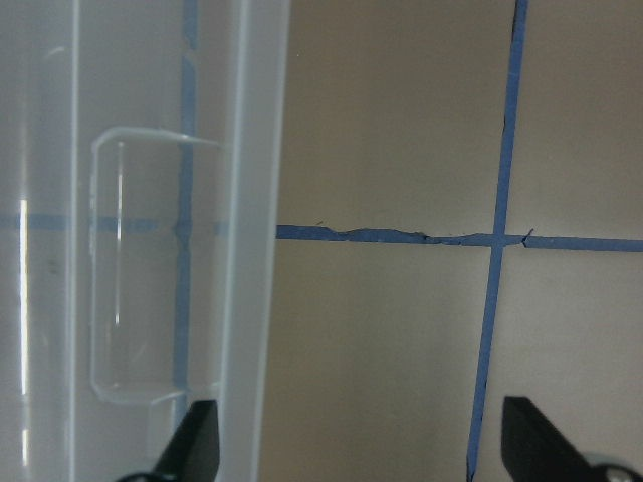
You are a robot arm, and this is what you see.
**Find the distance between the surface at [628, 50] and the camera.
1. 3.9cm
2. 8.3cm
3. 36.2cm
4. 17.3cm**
3. 36.2cm

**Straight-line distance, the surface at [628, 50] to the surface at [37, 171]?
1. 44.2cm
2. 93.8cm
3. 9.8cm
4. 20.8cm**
1. 44.2cm

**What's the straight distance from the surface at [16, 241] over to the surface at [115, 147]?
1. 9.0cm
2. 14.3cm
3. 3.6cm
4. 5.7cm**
1. 9.0cm

